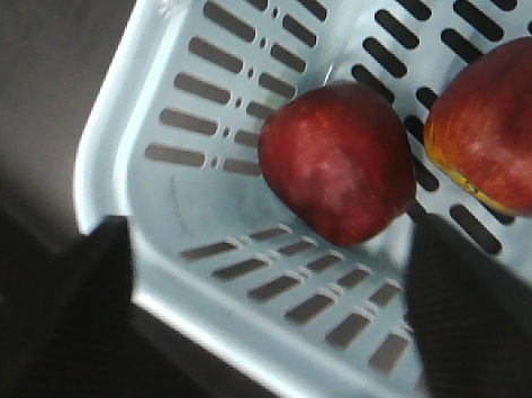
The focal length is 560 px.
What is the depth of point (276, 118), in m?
0.284
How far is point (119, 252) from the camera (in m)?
0.106
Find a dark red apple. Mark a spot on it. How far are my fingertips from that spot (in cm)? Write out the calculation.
Where the fingertips would meet: pixel (273, 260), depth ≈ 12.0 cm
Dark red apple: pixel (334, 152), depth ≈ 25.7 cm
Ahead = object depth - fingertip depth = 25.7 - 12.0 = 13.7 cm
Right of the fingertips ≈ 2.8 cm
Down from the fingertips ≈ -1.5 cm
Straight-line distance = √(ahead² + right² + down²) = √(13.7² + 2.8² + (-1.5)²) = 14.1 cm
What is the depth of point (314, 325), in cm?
21.0
